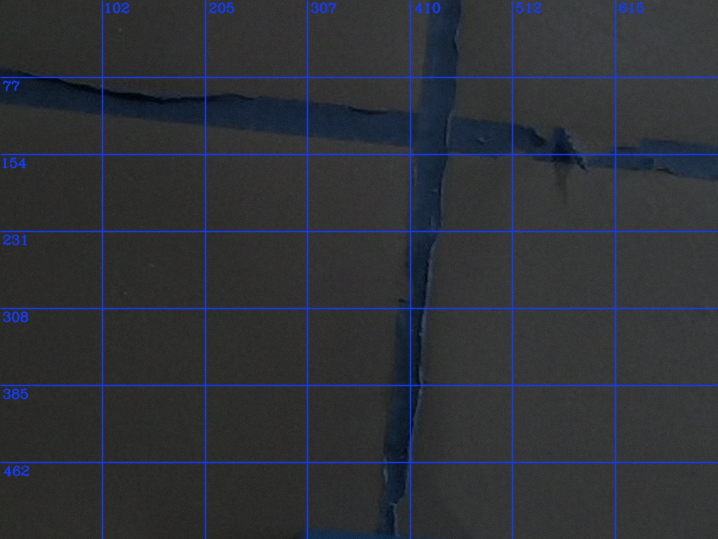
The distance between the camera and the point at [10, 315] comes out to 0.217 m.
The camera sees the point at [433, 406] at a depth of 0.218 m.
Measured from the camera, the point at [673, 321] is 0.223 m away.
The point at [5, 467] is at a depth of 0.212 m.
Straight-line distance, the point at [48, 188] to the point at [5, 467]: 0.078 m.
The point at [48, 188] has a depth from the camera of 0.221 m.
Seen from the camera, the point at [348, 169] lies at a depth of 0.224 m.
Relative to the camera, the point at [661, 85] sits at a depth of 0.230 m.
